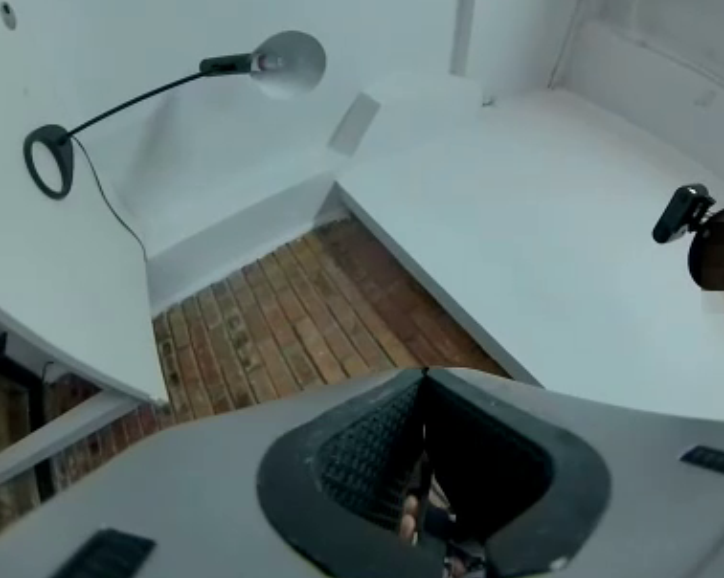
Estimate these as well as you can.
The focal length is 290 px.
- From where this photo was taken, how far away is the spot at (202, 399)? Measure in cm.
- 73 centimeters
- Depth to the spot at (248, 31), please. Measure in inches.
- 22 inches
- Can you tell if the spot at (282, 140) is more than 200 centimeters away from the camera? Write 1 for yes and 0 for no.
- 0
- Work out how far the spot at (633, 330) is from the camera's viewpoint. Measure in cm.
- 53 centimeters
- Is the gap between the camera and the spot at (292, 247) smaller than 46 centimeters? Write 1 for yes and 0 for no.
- 0
